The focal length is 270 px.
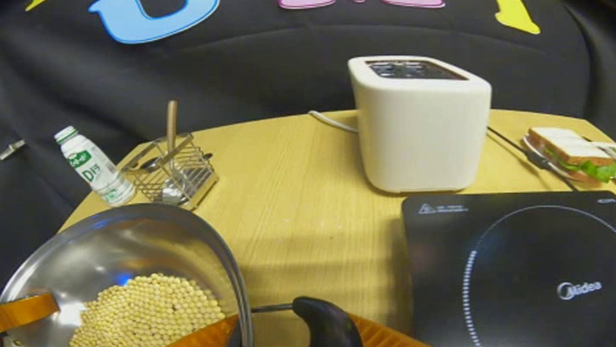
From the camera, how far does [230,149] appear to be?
0.472 m

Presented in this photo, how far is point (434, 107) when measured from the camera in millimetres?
208

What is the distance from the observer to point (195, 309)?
0.161 metres

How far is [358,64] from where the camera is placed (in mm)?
288

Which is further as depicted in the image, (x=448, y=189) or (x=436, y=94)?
(x=448, y=189)

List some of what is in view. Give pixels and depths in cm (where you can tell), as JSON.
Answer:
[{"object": "black induction cooktop", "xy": [528, 288]}, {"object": "desk", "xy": [297, 217], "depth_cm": 29.6}]

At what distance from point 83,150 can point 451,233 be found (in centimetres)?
56.2

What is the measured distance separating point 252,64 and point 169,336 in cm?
60.6

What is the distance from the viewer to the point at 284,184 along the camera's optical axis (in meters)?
0.351

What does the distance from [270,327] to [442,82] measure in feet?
0.951

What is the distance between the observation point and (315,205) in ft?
1.008

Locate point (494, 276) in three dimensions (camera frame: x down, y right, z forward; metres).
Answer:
(0.073, 0.142, 0.141)

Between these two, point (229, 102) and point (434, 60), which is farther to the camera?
point (229, 102)

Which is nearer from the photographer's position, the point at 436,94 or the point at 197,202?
the point at 436,94

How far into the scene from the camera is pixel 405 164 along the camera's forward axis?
0.264 meters

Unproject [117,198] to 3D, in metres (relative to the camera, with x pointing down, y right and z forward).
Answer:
(0.034, -0.384, 0.427)

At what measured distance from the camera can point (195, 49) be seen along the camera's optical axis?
1.732 feet

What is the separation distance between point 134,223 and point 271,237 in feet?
0.488
